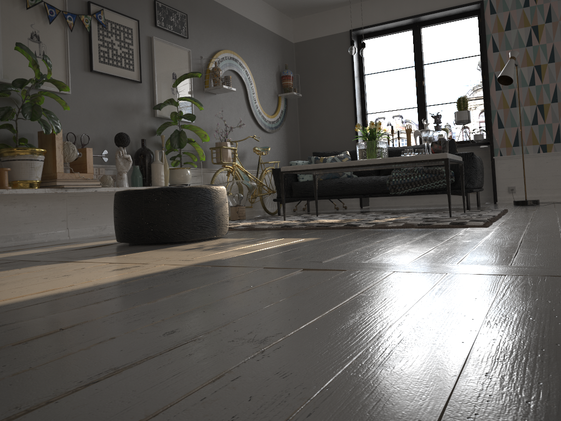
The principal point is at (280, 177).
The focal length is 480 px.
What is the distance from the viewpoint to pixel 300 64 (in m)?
7.55

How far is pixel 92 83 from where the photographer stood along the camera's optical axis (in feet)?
13.6

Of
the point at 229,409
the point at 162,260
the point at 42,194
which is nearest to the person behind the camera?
the point at 229,409

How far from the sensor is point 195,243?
288 centimetres

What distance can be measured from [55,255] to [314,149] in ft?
17.1

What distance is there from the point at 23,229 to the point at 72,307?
2645mm

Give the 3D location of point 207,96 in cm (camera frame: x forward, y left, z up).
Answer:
(556, 84, 92)

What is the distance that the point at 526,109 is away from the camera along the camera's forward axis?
6024 millimetres

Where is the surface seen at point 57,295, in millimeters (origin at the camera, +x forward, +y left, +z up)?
(1427, 656, -347)

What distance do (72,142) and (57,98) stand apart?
0.63 metres

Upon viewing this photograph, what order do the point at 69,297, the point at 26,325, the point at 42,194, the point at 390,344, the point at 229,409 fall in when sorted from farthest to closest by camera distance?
1. the point at 42,194
2. the point at 69,297
3. the point at 26,325
4. the point at 390,344
5. the point at 229,409

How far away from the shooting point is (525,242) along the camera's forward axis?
2080mm

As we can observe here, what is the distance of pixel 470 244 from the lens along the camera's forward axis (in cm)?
210

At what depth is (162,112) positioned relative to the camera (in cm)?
487

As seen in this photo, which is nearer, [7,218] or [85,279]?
[85,279]

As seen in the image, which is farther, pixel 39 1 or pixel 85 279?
pixel 39 1

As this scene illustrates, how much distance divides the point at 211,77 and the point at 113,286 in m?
4.30

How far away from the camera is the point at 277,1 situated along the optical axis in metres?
6.88

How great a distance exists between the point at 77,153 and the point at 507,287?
327 cm

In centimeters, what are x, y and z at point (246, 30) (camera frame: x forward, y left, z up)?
(640, 45, 194)

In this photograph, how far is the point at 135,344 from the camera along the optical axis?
0.89 metres

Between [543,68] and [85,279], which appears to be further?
[543,68]

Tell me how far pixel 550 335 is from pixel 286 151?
6.42 m
